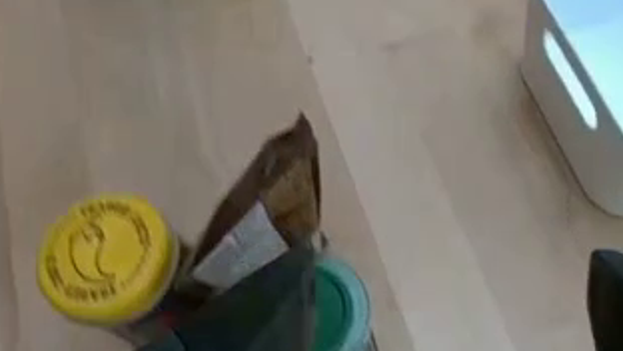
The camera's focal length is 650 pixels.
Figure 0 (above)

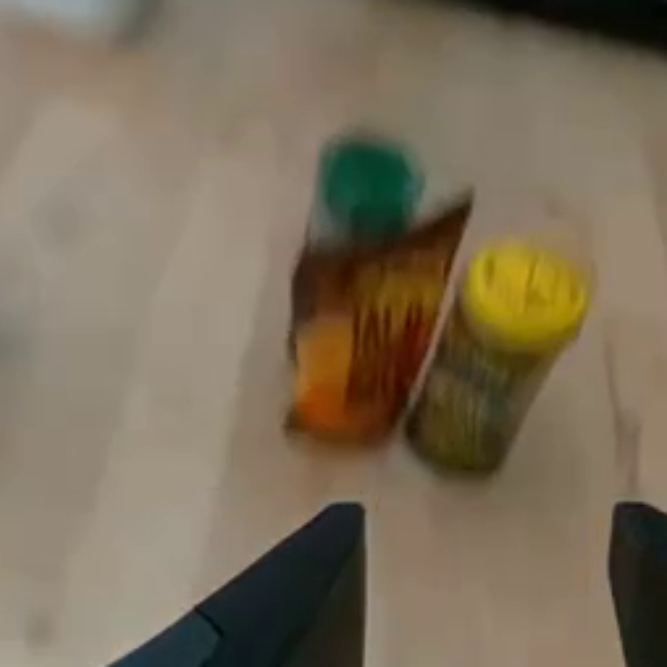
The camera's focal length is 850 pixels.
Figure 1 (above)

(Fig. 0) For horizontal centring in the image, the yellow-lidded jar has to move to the right.
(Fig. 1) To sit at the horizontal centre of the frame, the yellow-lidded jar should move left.
